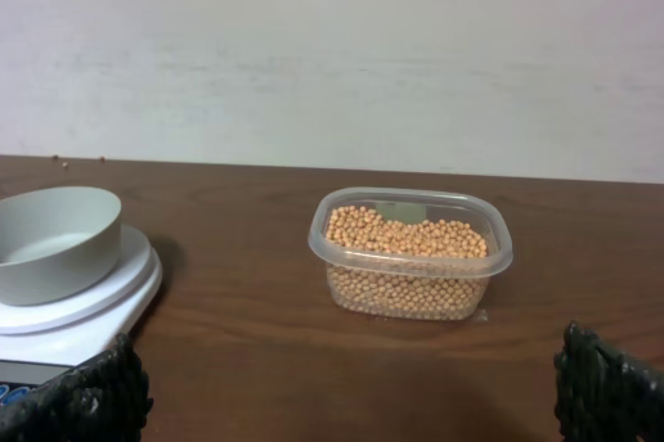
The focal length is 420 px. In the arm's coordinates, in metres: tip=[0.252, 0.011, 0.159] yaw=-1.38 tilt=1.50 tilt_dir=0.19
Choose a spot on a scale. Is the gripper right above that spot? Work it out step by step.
Scale: at (8, 346)
Spot straight below the gripper: below the picture
Error right in the picture ≈ -0.235 m
Error up in the picture ≈ 0.145 m
Picture right, in the arm's axes = (cos(yaw), sin(yaw)) = (cos(-1.38), sin(-1.38)) = (0.190, -0.982)
Picture up, in the arm's axes = (-sin(yaw), cos(yaw)) = (0.982, 0.190)
Move = error right × picture right + error up × picture up = -0.235 × (0.190, -0.982) + 0.145 × (0.982, 0.190) = (0.098, 0.258) m
Target = tip + move = (0.252, 0.011) + (0.098, 0.258) = (0.350, 0.269) m
Length of the move = √(0.098² + 0.258²) = 0.276 m
Lined up (within 0.02 m)? 0.276 ≥ 0.02, so no
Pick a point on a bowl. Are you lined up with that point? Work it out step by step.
Bowl: at (26, 233)
Spot straight below the gripper: below the picture
Error right in the picture ≈ -0.273 m
Error up in the picture ≈ 0.240 m
Picture right, in the arm's axes = (cos(yaw), sin(yaw)) = (cos(-1.38), sin(-1.38)) = (0.190, -0.982)
Picture up, in the arm's axes = (-sin(yaw), cos(yaw)) = (0.982, 0.190)
Move = error right × picture right + error up × picture up = -0.273 × (0.190, -0.982) + 0.240 × (0.982, 0.190) = (0.184, 0.314) m
Target = tip + move = (0.252, 0.011) + (0.184, 0.314) = (0.436, 0.325) m
Length of the move = √(0.184² + 0.314²) = 0.364 m
Lined up (within 0.02 m)? 0.364 ≥ 0.02, so no
